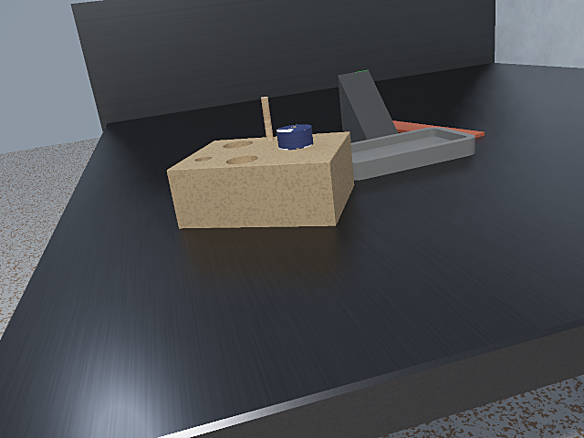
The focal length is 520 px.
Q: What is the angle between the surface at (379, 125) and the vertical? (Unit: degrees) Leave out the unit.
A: 37
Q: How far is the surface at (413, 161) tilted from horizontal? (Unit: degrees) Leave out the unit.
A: 90
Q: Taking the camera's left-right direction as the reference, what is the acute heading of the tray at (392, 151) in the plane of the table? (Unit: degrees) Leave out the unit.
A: 19
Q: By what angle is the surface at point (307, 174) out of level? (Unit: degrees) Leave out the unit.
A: 90
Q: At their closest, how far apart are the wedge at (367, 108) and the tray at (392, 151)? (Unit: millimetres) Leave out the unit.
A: 29
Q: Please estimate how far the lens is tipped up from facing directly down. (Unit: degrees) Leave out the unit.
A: 69
